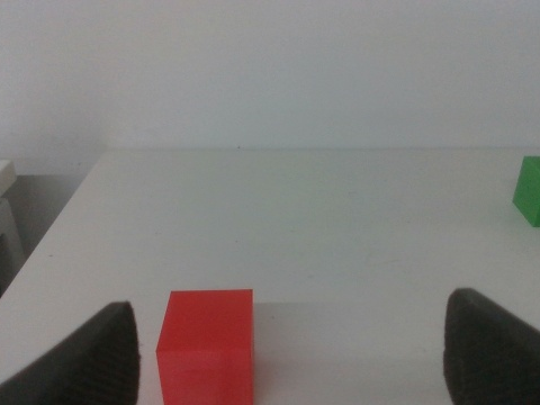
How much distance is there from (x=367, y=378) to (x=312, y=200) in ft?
0.809

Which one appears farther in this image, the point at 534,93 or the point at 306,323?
the point at 534,93

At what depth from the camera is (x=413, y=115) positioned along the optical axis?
2.050 feet

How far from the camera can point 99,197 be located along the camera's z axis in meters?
0.560

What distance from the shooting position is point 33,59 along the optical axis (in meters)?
0.608

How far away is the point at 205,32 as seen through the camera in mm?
587

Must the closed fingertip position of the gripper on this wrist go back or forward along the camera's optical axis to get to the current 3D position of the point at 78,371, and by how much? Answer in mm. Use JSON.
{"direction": "back", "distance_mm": 31}

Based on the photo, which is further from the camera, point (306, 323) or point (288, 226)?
point (288, 226)

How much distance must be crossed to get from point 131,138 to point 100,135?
0.038 metres

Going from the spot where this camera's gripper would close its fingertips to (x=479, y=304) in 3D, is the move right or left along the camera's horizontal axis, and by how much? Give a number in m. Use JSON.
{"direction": "right", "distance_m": 0.035}

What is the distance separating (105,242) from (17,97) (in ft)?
0.897

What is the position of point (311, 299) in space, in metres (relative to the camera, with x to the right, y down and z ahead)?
(0.032, 0.075, 0.392)

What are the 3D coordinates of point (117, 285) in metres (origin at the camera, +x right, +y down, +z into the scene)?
(-0.123, 0.067, 0.415)

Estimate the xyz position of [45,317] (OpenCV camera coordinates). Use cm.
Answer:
(-16.5, 8.5, 38.2)

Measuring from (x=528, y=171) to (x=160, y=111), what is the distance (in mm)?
419

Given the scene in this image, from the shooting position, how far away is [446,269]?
16.51 inches

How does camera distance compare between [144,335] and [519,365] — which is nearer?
[519,365]

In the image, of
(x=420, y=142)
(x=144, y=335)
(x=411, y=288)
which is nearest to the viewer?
(x=144, y=335)

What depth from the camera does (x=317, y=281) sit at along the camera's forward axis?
41.1cm

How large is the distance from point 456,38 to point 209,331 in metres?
0.469

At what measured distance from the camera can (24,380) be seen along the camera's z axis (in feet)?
0.274

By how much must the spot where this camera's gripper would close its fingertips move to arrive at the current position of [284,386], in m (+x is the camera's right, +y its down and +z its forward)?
(0.001, 0.085, 0.199)

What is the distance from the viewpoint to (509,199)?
525mm

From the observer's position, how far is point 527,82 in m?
0.600

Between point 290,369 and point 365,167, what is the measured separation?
338mm

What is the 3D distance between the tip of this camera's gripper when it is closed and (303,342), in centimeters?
24.3

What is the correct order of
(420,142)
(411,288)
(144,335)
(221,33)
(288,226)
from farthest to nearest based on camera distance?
(420,142) > (221,33) > (288,226) > (411,288) > (144,335)
